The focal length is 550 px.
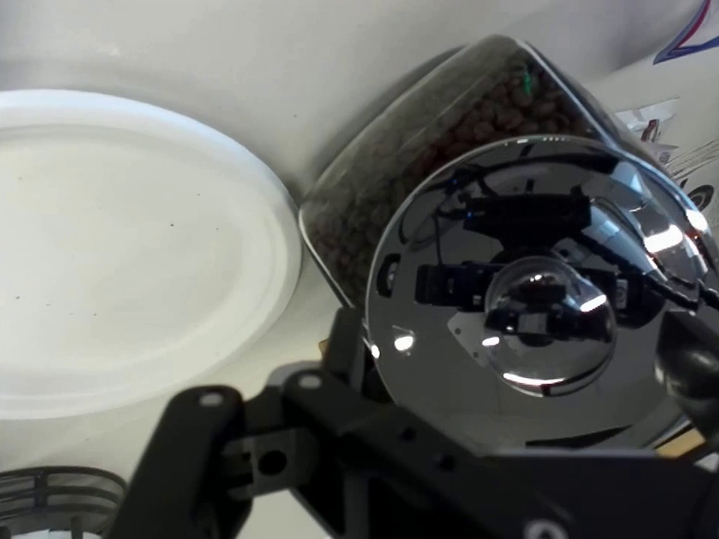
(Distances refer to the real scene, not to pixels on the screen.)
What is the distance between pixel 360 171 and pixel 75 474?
352mm

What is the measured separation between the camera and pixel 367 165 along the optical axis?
0.24 m

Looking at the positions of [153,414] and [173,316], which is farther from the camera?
[153,414]

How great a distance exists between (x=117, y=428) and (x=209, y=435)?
1.222ft

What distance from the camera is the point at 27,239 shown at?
10.99 inches

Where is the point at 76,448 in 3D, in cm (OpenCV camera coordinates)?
(-20.8, 13.3, 42.6)

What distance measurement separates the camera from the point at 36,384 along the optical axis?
1.126 feet

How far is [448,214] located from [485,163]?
0.077 ft

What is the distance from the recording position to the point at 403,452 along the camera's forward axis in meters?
0.09

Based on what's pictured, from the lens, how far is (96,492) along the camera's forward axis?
0.44 m

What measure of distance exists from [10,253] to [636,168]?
0.28 metres

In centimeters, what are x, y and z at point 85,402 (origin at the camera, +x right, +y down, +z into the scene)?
(-17.1, 8.3, 36.0)

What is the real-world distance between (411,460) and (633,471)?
0.04 metres

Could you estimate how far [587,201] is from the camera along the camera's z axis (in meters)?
0.20

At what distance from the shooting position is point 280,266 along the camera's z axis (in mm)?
335

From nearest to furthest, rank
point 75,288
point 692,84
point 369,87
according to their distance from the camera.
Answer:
point 369,87 → point 75,288 → point 692,84

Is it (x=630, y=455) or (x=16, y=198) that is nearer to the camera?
(x=630, y=455)

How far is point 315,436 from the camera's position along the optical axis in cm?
10.8

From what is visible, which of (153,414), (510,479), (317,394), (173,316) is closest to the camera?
(510,479)

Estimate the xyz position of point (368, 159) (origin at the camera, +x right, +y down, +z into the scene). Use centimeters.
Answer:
(0.4, -4.8, 24.1)

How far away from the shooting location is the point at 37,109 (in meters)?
0.22

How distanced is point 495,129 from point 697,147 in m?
0.32

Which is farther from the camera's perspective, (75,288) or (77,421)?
(77,421)
